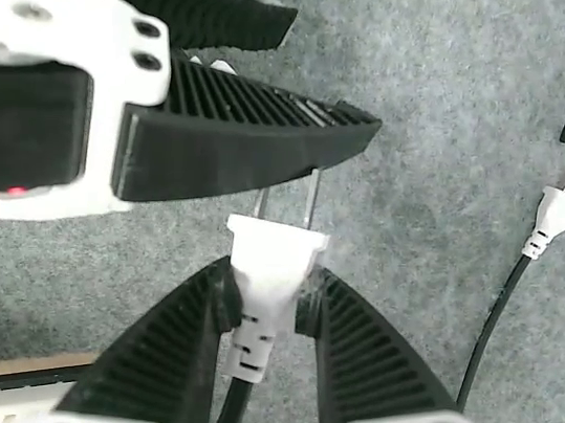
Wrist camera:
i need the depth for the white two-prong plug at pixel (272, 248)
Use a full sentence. From the lens, the white two-prong plug at pixel (272, 248) is about 124 millimetres away.
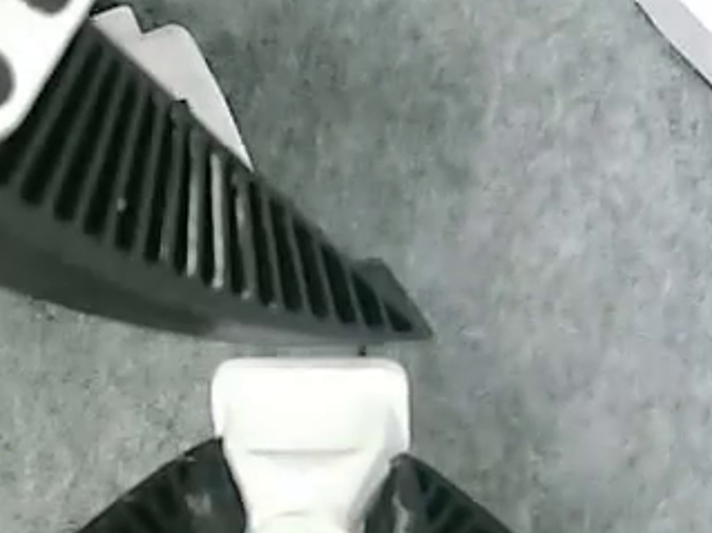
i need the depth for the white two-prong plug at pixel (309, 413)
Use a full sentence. From the lens, the white two-prong plug at pixel (309, 413) is about 126 millimetres away.
